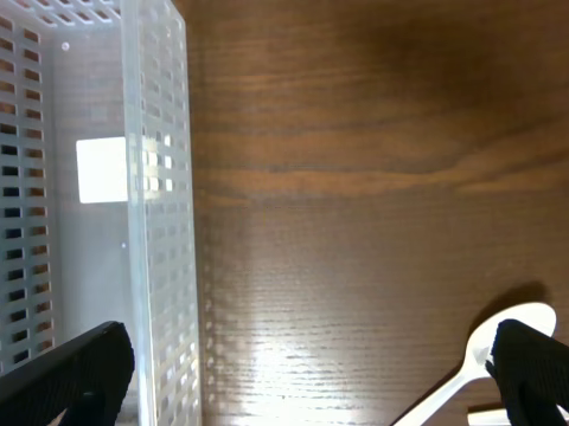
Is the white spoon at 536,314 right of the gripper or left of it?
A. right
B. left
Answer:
A
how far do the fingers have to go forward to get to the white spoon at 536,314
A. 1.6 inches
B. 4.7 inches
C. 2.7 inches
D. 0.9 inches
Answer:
B
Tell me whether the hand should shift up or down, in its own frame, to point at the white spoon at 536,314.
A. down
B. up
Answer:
A
